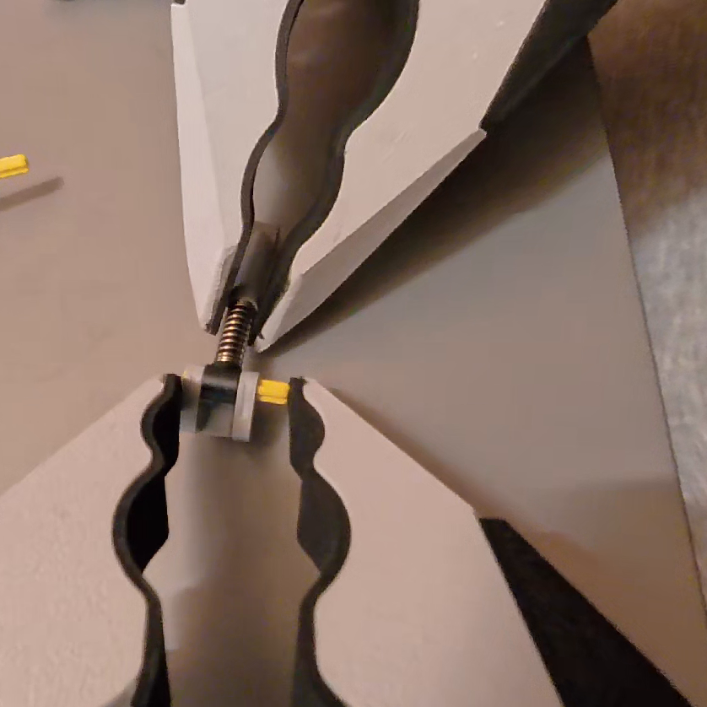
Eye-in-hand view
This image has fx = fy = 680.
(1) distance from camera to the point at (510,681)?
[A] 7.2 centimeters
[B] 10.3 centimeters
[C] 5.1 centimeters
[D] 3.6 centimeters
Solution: [A]
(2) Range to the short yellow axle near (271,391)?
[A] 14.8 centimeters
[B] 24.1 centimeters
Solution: [A]
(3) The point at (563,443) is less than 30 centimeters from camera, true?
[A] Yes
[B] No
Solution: [A]
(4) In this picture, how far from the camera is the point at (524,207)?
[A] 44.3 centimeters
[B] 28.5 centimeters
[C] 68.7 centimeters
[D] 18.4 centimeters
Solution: [D]
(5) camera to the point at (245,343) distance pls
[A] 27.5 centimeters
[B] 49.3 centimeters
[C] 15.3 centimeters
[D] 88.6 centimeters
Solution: [C]
